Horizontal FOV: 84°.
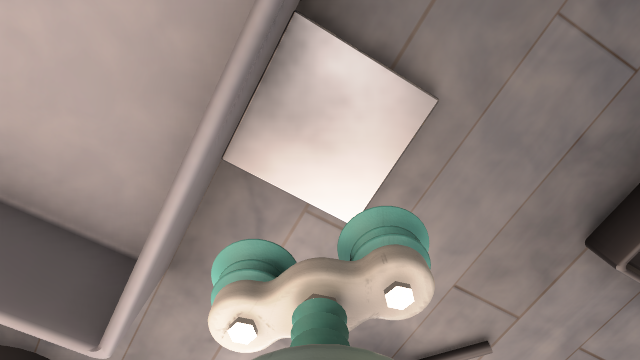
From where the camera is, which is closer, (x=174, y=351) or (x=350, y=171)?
(x=350, y=171)

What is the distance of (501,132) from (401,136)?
83 mm

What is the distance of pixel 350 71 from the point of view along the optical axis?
0.820 ft

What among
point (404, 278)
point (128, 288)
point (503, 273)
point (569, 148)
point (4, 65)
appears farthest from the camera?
point (503, 273)

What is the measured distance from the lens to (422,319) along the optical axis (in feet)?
1.15

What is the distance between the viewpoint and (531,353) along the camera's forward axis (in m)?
0.37

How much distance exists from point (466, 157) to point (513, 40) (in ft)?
0.30

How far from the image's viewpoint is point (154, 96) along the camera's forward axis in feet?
0.85

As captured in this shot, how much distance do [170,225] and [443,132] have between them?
208mm

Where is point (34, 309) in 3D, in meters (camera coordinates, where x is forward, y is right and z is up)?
(0.230, -0.184, -0.083)

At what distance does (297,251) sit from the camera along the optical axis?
1.048 feet

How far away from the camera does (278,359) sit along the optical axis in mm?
61

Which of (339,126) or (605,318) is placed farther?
(605,318)

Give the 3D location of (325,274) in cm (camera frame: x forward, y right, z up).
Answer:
(10.3, 0.2, -2.7)

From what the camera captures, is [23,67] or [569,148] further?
[569,148]

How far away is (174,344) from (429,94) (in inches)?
13.16

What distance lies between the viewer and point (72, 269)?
268 millimetres

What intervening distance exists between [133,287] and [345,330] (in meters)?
0.17

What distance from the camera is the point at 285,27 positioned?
0.789ft

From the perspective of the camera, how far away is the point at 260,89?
9.98 inches

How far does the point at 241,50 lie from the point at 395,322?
0.29 metres

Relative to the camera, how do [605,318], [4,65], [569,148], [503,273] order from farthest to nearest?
[605,318]
[503,273]
[569,148]
[4,65]

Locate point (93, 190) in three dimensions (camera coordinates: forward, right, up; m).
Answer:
(0.287, -0.182, -0.008)
